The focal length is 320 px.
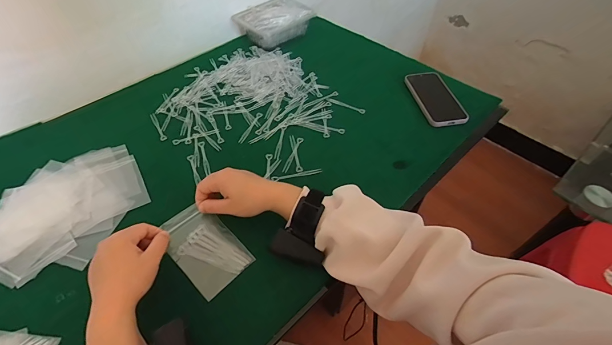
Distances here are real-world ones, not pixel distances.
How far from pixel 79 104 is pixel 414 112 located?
0.696 meters

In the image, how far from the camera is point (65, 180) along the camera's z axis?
51.8 cm

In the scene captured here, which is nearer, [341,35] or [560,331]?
[560,331]

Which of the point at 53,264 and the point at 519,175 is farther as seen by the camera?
the point at 519,175

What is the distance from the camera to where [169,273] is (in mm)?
463

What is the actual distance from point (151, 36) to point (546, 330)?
0.849m

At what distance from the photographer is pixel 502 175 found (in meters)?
1.477

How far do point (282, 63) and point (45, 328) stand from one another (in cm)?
60.7

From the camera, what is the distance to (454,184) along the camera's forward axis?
1456mm

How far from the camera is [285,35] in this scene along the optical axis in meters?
0.779

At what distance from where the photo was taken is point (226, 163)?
1.857ft

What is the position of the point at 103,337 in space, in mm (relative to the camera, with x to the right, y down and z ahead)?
(-204, 166, 325)

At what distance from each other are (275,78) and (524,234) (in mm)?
1355

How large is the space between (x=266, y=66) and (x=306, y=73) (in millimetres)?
91

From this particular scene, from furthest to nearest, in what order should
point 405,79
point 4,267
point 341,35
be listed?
point 341,35, point 405,79, point 4,267

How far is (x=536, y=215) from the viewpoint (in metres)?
1.438

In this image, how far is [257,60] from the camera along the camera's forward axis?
0.731 metres

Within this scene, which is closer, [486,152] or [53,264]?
[53,264]

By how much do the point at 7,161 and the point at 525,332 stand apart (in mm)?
758

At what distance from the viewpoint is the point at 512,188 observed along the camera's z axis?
1469 mm

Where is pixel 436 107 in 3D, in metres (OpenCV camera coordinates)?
(0.256, -0.128, 0.635)

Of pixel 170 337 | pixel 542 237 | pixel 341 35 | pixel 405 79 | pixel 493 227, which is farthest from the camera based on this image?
pixel 493 227

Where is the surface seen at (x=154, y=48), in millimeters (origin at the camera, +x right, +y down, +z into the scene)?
(-350, -288, 750)
